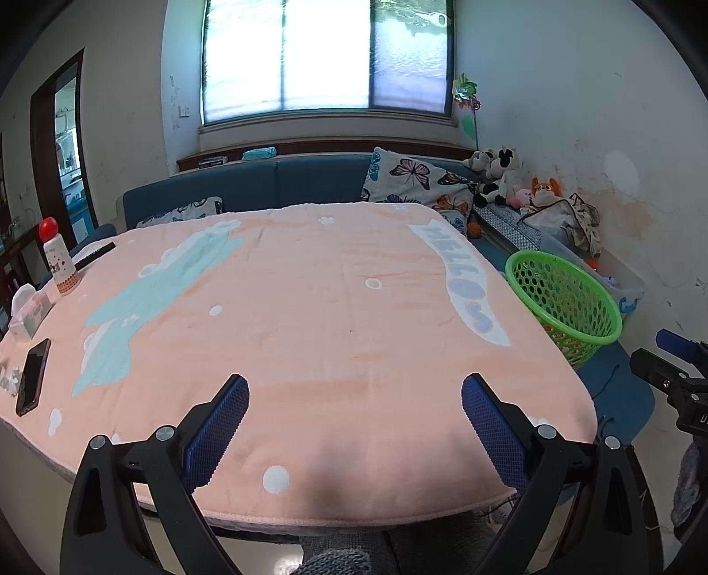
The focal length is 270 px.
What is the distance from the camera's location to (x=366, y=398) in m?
0.241

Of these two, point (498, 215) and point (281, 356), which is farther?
point (498, 215)

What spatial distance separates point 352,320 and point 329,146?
4.868 feet

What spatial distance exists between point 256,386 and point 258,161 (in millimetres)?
1417

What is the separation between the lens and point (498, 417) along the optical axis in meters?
0.076

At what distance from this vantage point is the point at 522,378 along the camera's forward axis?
25.4 cm

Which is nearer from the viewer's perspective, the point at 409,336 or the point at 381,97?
the point at 409,336

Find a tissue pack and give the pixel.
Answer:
(28, 309)

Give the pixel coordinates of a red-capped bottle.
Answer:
(57,261)

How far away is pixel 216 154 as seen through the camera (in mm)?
1384

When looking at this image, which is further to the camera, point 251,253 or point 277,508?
point 251,253

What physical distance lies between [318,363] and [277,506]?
15.0 centimetres

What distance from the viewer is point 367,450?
0.200 meters

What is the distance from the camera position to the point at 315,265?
43.4 centimetres

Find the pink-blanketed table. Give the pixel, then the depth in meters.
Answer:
(309, 309), 0.345 meters

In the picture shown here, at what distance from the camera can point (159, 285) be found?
0.391 metres

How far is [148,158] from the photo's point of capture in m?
1.164

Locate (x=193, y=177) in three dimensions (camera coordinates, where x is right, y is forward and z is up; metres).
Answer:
(-0.876, 1.196, 0.676)

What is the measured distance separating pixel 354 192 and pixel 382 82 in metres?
1.187

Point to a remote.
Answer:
[95, 255]

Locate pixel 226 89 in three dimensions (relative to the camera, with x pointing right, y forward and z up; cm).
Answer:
(-99.2, 148.3, 166.5)

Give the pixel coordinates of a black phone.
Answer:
(33, 376)
